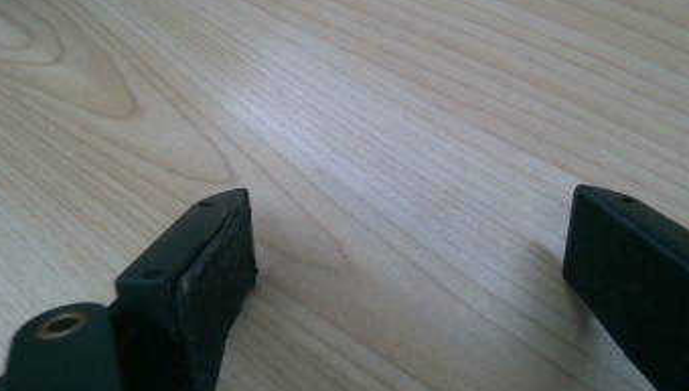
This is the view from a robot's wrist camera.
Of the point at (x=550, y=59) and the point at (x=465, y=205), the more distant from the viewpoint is the point at (x=550, y=59).
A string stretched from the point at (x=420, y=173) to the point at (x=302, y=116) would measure 0.038 metres.
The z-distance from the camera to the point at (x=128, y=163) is 0.125 metres.
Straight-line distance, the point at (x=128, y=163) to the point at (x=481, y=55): 0.109 metres.
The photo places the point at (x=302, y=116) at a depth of 0.128 metres.
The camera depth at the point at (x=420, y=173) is 0.117 metres.
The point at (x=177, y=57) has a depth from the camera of 0.142 metres.
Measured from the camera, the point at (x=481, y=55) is 0.136 metres away.
